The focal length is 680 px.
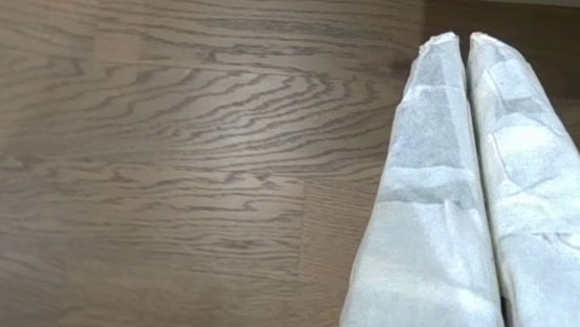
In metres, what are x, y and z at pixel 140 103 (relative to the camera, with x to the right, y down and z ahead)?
(-0.195, -0.084, 0.958)

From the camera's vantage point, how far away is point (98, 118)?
0.97 meters

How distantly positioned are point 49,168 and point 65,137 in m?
0.04

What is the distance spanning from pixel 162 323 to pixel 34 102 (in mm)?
348

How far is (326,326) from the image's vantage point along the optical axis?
0.89m

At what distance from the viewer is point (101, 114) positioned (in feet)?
3.19

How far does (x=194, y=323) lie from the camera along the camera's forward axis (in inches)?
36.69

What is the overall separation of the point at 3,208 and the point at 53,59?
0.21 metres

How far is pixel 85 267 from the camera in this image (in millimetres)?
969

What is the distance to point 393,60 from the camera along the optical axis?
0.88 meters

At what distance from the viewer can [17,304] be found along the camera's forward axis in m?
0.99

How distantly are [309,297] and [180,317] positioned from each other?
0.557 ft

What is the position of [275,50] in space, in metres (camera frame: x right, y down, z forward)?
(-0.016, -0.151, 0.917)

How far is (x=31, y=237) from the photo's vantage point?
0.99 meters

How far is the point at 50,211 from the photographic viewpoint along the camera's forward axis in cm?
98.3

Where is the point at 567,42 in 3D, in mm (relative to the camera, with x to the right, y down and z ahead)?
(359, -155, 829)

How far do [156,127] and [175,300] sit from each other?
0.743ft

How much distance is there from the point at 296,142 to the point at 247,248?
0.496 ft
